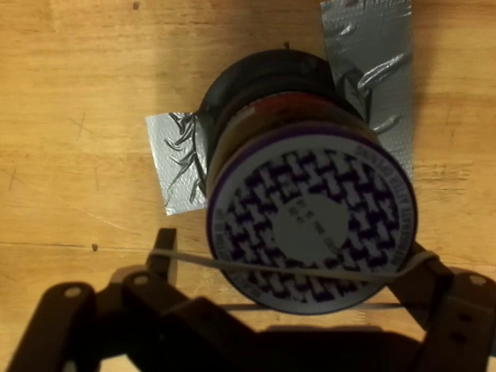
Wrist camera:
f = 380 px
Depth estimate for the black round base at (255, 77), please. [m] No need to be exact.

about 0.22 meters

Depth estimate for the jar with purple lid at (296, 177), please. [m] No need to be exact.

about 0.12 meters

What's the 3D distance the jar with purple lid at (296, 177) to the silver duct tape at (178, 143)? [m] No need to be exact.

about 0.15 meters

